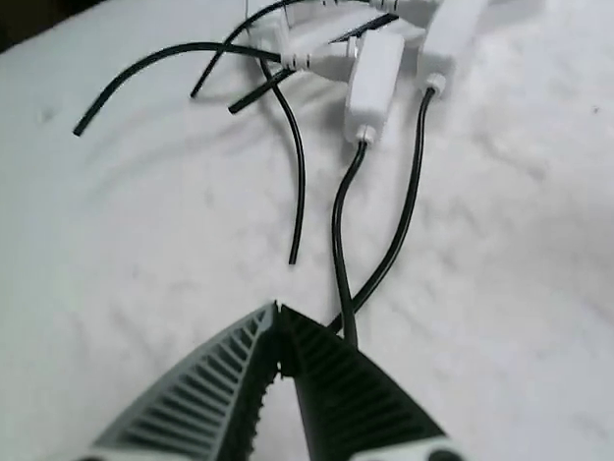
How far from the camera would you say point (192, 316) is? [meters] 0.179
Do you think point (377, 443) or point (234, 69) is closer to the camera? point (377, 443)
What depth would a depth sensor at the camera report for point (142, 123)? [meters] 0.231
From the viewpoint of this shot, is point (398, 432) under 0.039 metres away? no
